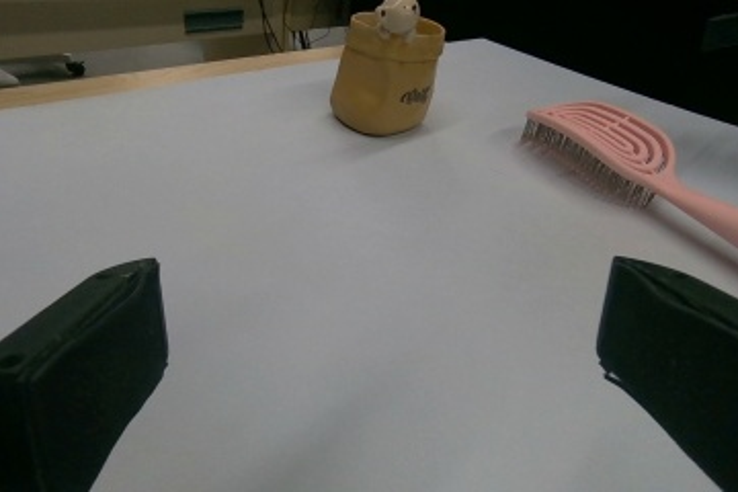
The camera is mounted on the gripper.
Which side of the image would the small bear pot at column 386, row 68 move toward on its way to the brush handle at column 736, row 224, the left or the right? right
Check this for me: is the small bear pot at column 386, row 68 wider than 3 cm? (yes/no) Yes
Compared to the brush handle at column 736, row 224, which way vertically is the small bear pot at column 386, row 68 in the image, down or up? up
